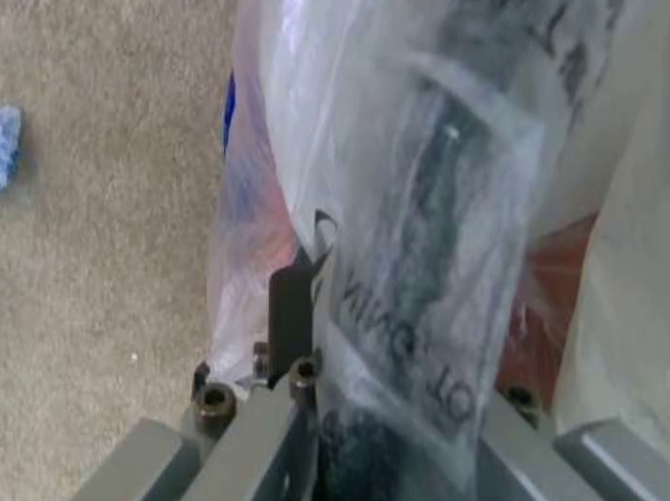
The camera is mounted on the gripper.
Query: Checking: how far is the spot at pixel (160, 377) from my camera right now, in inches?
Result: 12.8
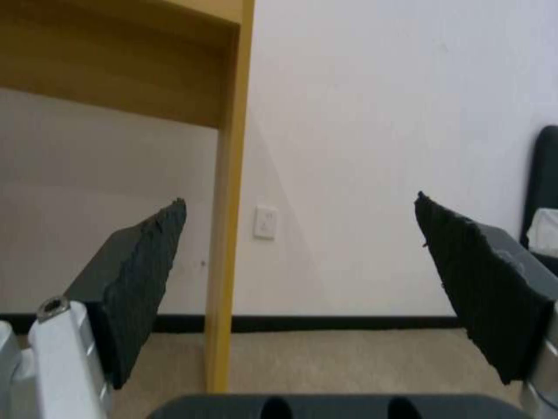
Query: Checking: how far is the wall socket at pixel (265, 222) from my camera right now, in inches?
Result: 43.7
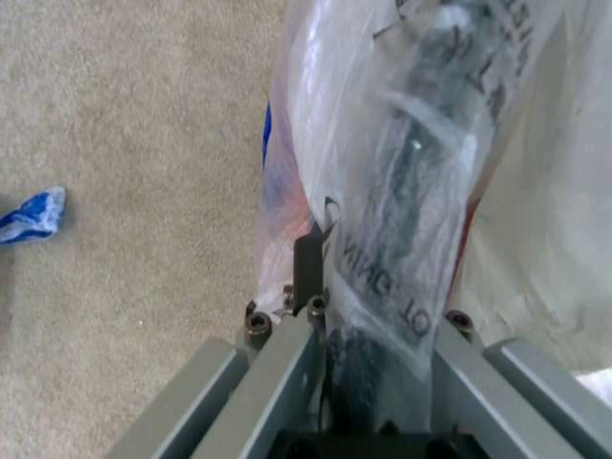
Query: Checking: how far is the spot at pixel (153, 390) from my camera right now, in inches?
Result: 15.3
